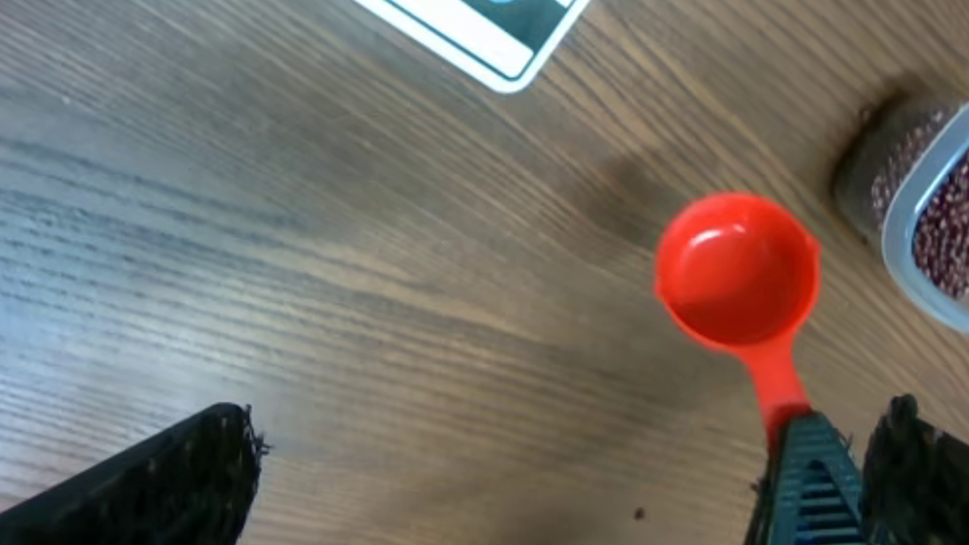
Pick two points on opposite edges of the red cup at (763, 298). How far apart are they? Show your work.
Actual size ≈ 5.7 cm
Edge pixels: (706, 344), (816, 257)
Size in the image = √((816 − 706)² + (344 − 257)²) = 140 px
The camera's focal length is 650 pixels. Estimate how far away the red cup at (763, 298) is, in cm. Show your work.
Distance = focal length × actual size / size in the image = 650 × 5.7 / 140 = 26.5 cm
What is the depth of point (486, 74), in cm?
28.0
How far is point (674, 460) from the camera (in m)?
0.444
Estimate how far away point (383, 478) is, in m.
0.363
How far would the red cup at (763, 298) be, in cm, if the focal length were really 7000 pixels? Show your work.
Distance = focal length × actual size / size in the image = 7000 × 5.7 / 140 = 285.0 cm
